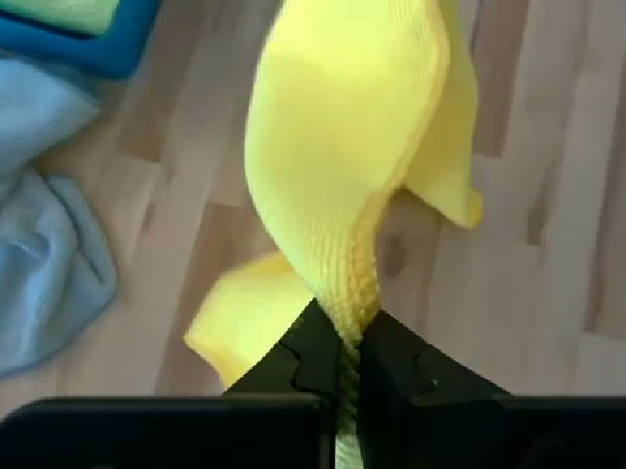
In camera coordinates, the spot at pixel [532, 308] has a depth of 0.33 m.
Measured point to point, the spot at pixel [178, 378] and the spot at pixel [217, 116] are 0.20 m apart.
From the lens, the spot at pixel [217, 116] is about 0.34 m away.
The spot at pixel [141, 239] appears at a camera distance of 0.32 m.
